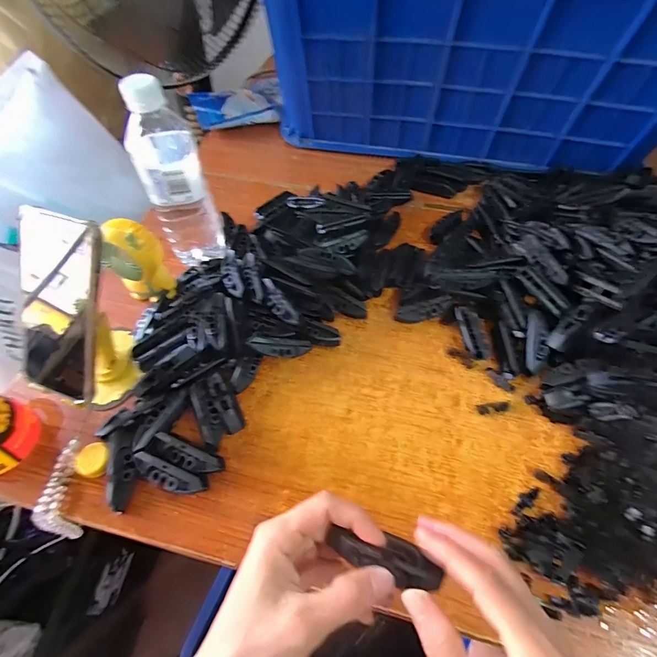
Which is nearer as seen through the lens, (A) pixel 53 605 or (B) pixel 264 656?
(B) pixel 264 656

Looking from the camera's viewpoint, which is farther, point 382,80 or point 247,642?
point 382,80

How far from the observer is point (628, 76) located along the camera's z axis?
456mm

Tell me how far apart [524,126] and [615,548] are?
536 millimetres

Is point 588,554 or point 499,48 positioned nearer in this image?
point 588,554

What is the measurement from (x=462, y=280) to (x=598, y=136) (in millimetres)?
336

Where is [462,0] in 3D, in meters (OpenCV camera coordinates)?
(0.153, -0.376, 0.427)

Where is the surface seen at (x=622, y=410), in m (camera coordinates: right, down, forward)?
(0.269, 0.076, 0.342)

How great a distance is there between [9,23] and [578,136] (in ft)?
3.509

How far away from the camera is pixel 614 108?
492mm

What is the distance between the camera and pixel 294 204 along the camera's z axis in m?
0.534

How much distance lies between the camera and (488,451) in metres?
0.363

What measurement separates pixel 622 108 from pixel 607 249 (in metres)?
0.218

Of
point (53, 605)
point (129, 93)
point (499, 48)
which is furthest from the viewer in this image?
point (53, 605)

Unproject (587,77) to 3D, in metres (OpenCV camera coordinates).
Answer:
(0.326, -0.315, 0.469)

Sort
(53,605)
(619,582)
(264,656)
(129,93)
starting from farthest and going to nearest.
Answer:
(53,605) > (129,93) > (619,582) > (264,656)

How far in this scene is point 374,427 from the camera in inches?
14.82

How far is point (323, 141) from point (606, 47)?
0.399 m

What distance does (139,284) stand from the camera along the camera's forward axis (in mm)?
429

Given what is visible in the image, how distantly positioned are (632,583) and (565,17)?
562mm

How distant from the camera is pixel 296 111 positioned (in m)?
0.601

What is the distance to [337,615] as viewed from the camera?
0.195m

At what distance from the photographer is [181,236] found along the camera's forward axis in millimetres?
460
